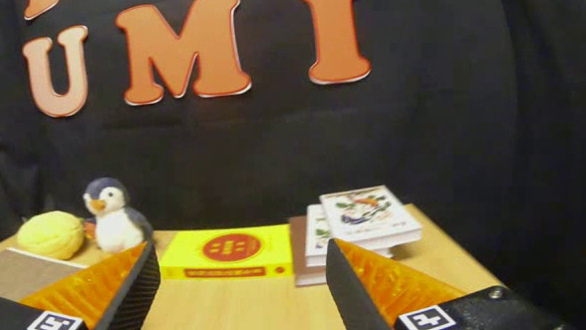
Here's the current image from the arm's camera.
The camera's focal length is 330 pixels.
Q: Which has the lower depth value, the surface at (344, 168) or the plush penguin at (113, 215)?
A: plush penguin at (113, 215)
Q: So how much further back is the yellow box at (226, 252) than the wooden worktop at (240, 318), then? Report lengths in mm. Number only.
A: 157
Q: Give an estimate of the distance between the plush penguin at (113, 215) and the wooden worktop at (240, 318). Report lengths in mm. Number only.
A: 384
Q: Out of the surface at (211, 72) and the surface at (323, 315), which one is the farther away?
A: surface at (211, 72)
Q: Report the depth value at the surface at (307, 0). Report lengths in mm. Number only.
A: 741
